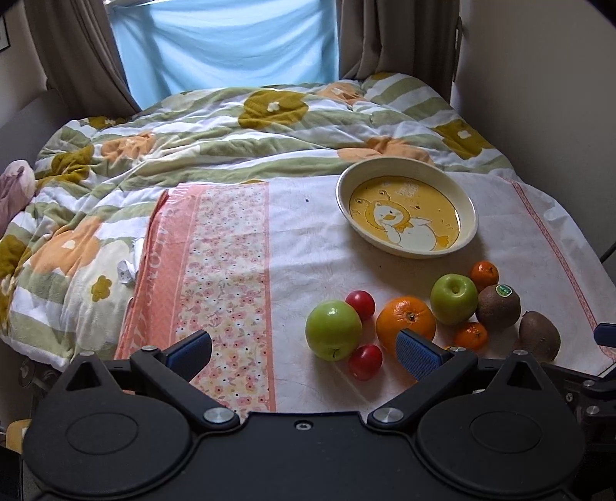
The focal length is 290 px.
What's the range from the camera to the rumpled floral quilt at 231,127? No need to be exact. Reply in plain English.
Around 35 inches.
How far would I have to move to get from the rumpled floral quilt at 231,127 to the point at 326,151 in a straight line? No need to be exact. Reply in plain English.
roughly 15 inches
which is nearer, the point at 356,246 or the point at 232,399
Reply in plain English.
Going with the point at 232,399.
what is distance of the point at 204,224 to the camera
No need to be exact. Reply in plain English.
Depth: 15 inches.
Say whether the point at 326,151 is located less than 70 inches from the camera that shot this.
yes
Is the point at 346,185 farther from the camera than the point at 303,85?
no
